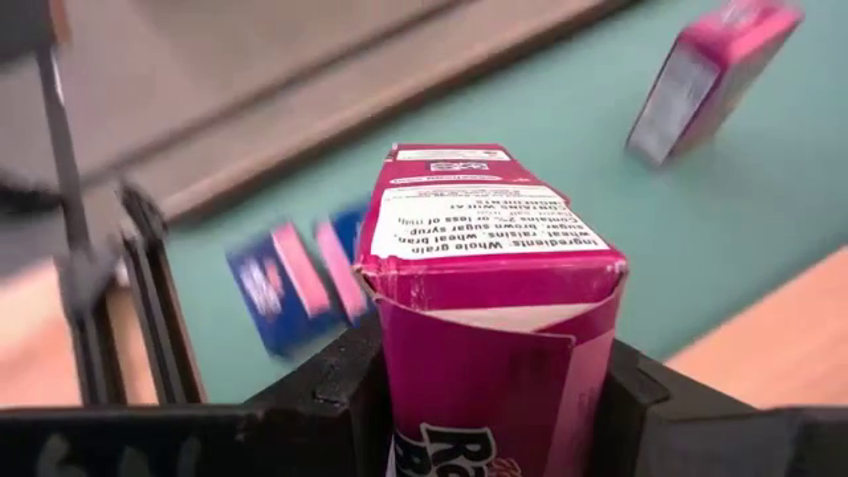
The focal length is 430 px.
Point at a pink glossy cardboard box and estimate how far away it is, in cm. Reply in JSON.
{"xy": [489, 286], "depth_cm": 5.9}
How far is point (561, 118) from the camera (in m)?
0.434
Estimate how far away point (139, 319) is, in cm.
37.4
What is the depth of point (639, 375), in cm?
6.6
